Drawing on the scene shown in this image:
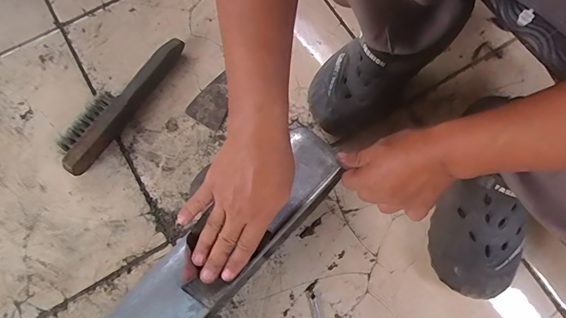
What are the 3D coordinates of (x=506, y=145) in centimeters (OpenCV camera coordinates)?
(17.2, -1.0, 28.1)

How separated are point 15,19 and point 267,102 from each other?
519mm

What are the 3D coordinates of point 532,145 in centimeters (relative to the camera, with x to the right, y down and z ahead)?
(18.1, -1.0, 26.6)

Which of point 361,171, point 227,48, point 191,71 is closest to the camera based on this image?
point 227,48

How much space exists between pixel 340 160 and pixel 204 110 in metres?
0.24

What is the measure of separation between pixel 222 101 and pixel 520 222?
1.437 ft

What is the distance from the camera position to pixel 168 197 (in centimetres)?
52.7

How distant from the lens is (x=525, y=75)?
22.91 inches

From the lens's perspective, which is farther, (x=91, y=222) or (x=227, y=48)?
(x=91, y=222)

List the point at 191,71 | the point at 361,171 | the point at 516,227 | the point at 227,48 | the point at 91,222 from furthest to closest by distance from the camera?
1. the point at 191,71
2. the point at 91,222
3. the point at 516,227
4. the point at 361,171
5. the point at 227,48

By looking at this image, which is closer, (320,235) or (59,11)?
(320,235)

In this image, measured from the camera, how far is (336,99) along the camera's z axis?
0.53 m

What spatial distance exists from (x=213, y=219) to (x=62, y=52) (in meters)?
0.41

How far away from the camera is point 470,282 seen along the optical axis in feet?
1.47

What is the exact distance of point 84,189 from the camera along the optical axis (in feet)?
1.72

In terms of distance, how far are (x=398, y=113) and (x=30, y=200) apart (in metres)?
0.55

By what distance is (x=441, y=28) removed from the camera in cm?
40.7

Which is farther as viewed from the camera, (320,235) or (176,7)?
(176,7)

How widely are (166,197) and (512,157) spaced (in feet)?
1.40

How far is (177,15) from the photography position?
607 mm

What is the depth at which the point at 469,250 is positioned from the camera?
453 mm

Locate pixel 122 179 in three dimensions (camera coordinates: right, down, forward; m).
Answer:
(-0.232, 0.030, 0.529)

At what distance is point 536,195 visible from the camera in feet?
1.23
